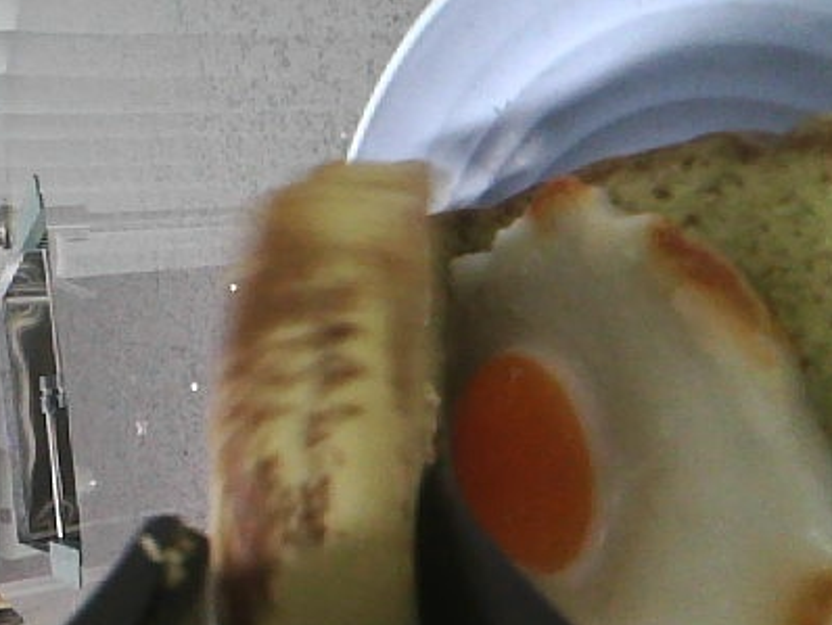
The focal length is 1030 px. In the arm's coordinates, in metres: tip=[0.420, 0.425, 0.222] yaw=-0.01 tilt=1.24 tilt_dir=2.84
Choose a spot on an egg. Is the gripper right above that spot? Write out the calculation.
Egg: at (624, 456)
Where the gripper would land: (733, 531)
Offset right in the picture ≈ -0.020 m
Offset up in the picture ≈ 0.006 m
Picture right, in the arm's axes = (cos(yaw), sin(yaw)) = (cos(-0.01), sin(-0.01)) = (1.000, -0.010)
Picture up, in the arm's axes = (-sin(yaw), cos(yaw)) = (0.010, 1.000)
Move = offset right · picture right + offset up · picture up = -0.020 · (1.000, -0.010) + 0.006 · (0.010, 1.000) = (-0.020, 0.006) m
Goal = tip + move = (0.420, 0.425) + (-0.020, 0.006) = (0.400, 0.431) m
Distance to move = √((-0.020)² + 0.006²) = 0.021 m
Lined up (within 0.02 m)? 0.021 ≥ 0.02, so no
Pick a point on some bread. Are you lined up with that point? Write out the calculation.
Bread: at (325, 440)
Where the gripper would land: (733, 531)
Offset right in the picture ≈ 0.010 m, ignoring height (the point only appears left of the landing spot because of the viewpoint)
Offset up in the picture ≈ 0.019 m
Picture right, in the arm's axes = (cos(yaw), sin(yaw)) = (cos(-0.01), sin(-0.01)) = (1.000, -0.010)
Picture up, in the arm's axes = (-sin(yaw), cos(yaw)) = (0.010, 1.000)
Move = offset right · picture right + offset up · picture up = 0.010 · (1.000, -0.010) + 0.019 · (0.010, 1.000) = (0.010, 0.019) m
Goal = tip + move = (0.420, 0.425) + (0.010, 0.019) = (0.430, 0.444) m
Distance to move = √(0.010² + 0.019²) = 0.021 m
Lined up (within 0.02 m)? 0.021 ≥ 0.02, so no
